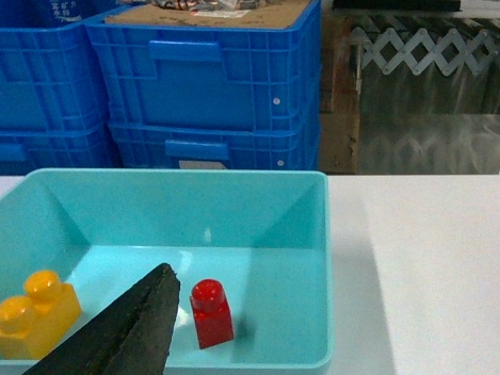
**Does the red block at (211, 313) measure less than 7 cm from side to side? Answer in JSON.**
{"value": true}

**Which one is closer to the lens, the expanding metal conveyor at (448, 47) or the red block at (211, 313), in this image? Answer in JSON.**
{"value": "red block"}

